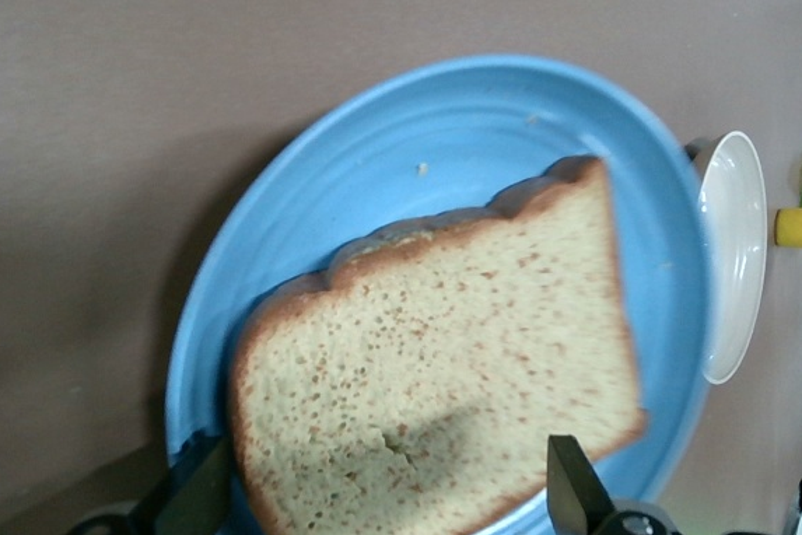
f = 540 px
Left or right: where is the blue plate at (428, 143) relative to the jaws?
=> right
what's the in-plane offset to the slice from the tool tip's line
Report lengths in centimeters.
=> right: 0.6 cm and up: 2.0 cm
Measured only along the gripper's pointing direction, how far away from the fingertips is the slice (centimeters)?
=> 0.6 cm
